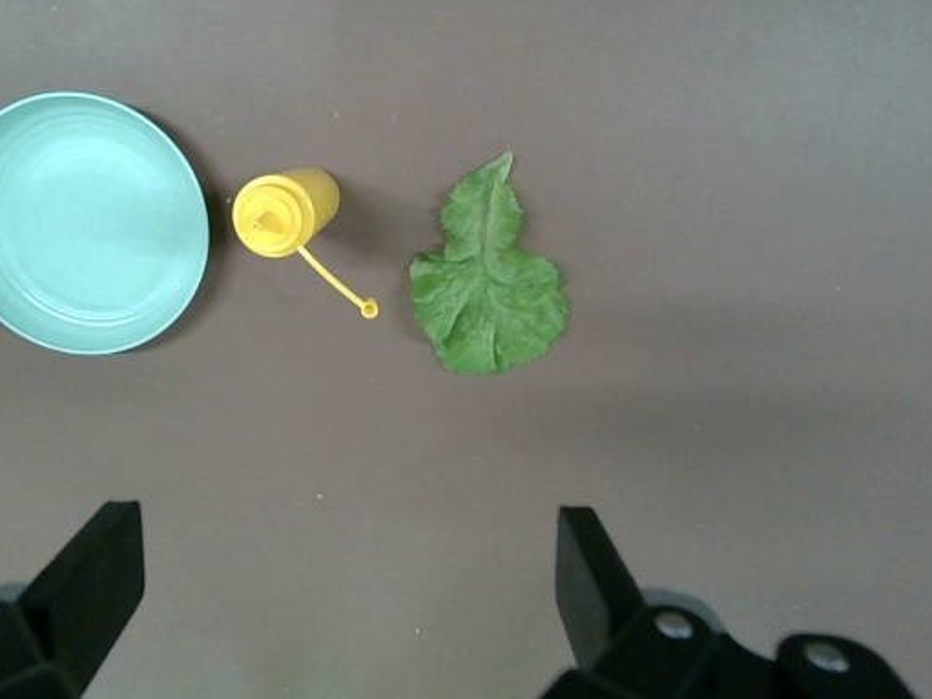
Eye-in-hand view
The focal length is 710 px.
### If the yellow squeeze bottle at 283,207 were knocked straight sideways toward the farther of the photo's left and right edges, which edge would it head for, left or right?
right

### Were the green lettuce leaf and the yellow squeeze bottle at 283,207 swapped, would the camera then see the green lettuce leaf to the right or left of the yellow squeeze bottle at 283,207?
left

